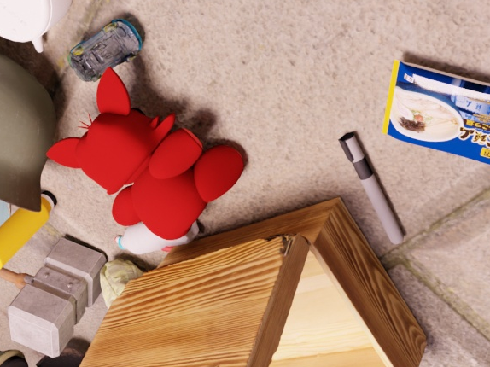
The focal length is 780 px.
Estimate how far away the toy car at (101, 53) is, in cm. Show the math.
Edge pixels: (74, 71), (137, 29)
Actual span across the view ~ 8.7 cm
Span in pixels = sqrt((137 - 74)**2 + (71 - 29)**2) = 76 px
Distance = focal length * actual span / span in pixels = 780 * 8.7 / 76 = 89.3 cm
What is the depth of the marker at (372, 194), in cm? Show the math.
Edge pixels: (345, 133), (400, 243)
Actual span across the view ~ 13.3 cm
Span in pixels = sqrt((400 - 345)**2 + (243 - 133)**2) = 123 px
Distance = focal length * actual span / span in pixels = 780 * 13.3 / 123 = 84.3 cm
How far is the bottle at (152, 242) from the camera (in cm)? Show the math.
Edge pixels: (116, 240), (200, 229)
Actual span across the view ~ 11.6 cm
Span in pixels = sqrt((200 - 116)**2 + (240 - 229)**2) = 85 px
Distance = focal length * actual span / span in pixels = 780 * 11.6 / 85 = 106.4 cm
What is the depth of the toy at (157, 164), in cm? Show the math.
Edge pixels: (99, 78), (238, 179)
Actual span across the view ~ 20.4 cm
Span in pixels = sqrt((238 - 99)**2 + (179 - 78)**2) = 172 px
Distance = focal length * actual span / span in pixels = 780 * 20.4 / 172 = 92.5 cm
